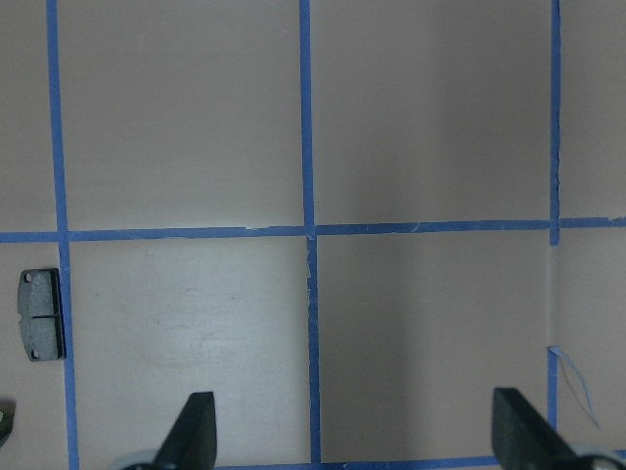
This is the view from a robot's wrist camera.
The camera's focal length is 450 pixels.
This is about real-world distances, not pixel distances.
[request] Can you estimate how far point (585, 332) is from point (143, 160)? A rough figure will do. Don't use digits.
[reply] four hundred sixty-nine millimetres
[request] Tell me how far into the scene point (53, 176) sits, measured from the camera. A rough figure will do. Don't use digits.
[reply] four hundred thirty-four millimetres
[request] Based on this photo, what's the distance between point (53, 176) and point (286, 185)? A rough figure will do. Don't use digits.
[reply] two hundred twenty-three millimetres
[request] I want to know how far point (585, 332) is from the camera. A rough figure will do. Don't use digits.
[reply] four hundred fifty-five millimetres
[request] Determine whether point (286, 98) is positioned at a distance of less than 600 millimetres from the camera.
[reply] yes
